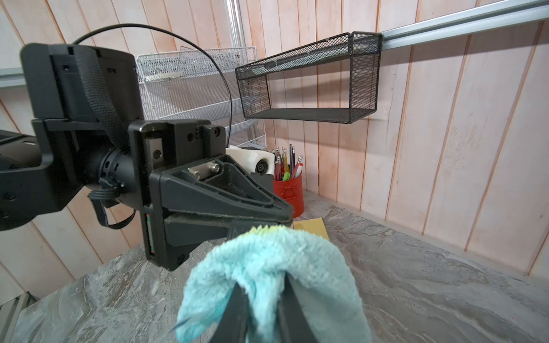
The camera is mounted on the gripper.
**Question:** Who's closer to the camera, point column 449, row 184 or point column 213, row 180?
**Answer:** point column 213, row 180

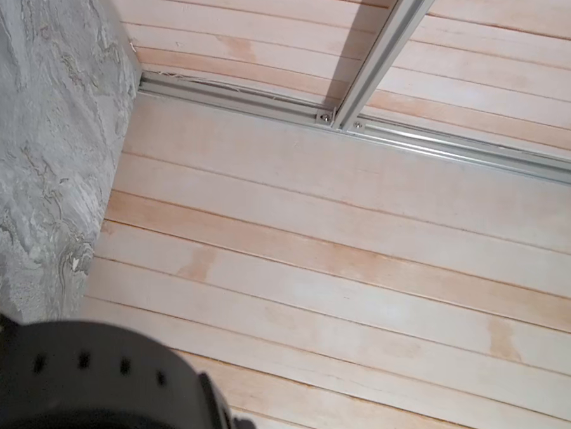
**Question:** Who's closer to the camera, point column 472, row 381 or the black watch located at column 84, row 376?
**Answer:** the black watch located at column 84, row 376

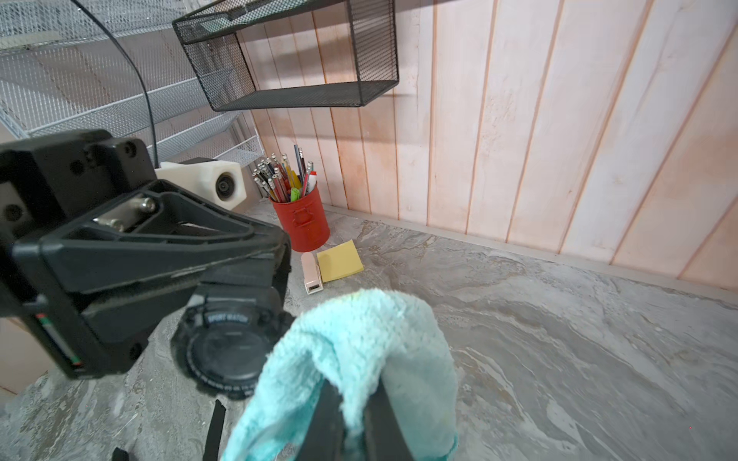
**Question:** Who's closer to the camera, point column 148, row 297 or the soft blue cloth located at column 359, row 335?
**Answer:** the soft blue cloth located at column 359, row 335

